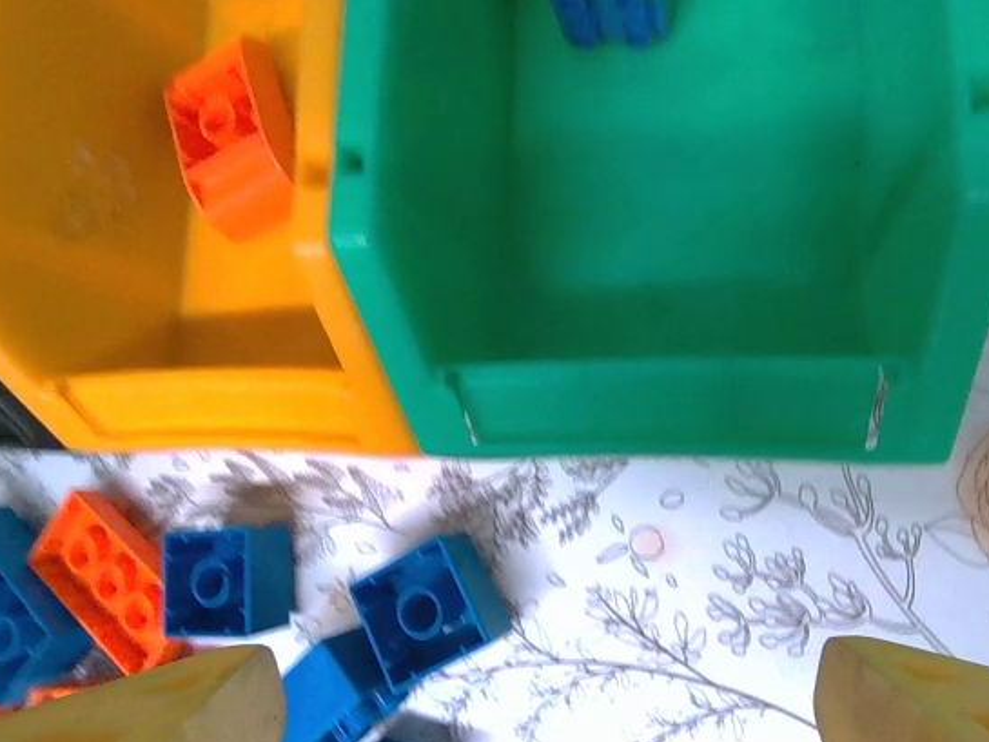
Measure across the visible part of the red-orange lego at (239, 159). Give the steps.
Physical size ≈ 6.0 cm
Endpoints: (212, 54), (259, 233)
Size in pixels = √((259 − 212)² + (233 − 54)²) = 185 px
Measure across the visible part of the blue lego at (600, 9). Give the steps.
Physical size ≈ 3.0 cm
Endpoints: (554, 9), (665, 9)
Size in pixels = 665 − 554 = 111 px
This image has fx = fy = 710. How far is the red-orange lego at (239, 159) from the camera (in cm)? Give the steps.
Depth = focal length × physical size / size in pixels = 710 × 6.0 / 185 = 23.0 cm
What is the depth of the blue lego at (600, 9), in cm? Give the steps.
Depth = focal length × physical size / size in pixels = 710 × 3.0 / 111 = 19.2 cm
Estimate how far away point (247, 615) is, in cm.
20.0
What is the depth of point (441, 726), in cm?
20.4
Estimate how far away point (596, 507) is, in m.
0.198
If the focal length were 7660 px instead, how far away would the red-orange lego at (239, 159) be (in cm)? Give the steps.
Depth = focal length × physical size / size in pixels = 7660 × 6.0 / 185 = 248.4 cm
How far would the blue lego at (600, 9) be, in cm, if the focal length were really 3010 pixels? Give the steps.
Depth = focal length × physical size / size in pixels = 3010 × 3.0 / 111 = 81.4 cm
